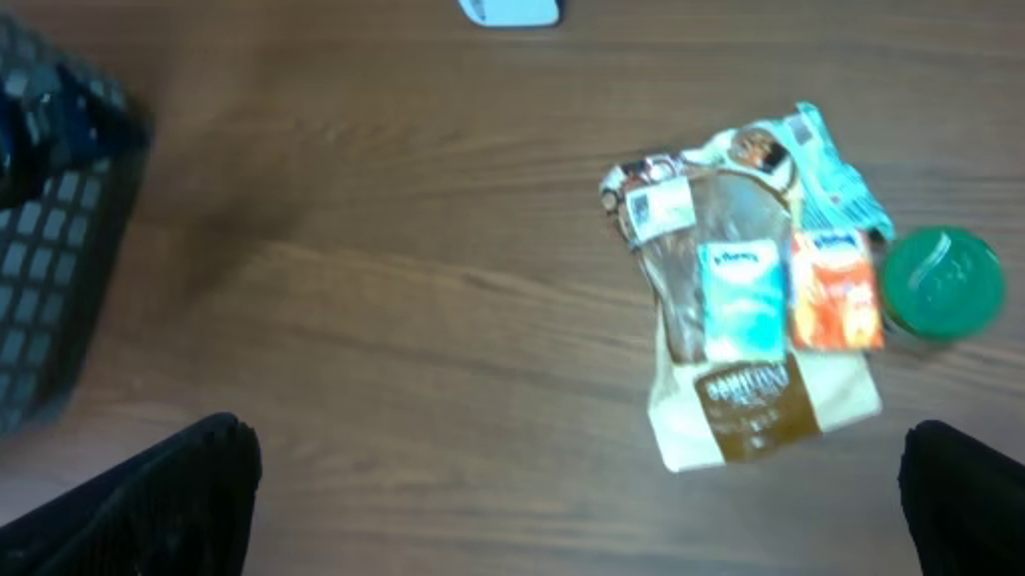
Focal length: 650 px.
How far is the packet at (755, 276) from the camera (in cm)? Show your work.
Physical span: about 21.3 cm
Opposite edges: (710, 141), (809, 437)
Apparent span = sqrt((809 - 710)^2 + (437 - 141)^2) = 312 px
Distance from the camera = focal length * physical span / apparent span = 650 * 21.3 / 312 = 44.4 cm
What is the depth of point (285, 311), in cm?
57.9
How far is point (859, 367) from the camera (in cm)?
42.4
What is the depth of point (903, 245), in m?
0.38
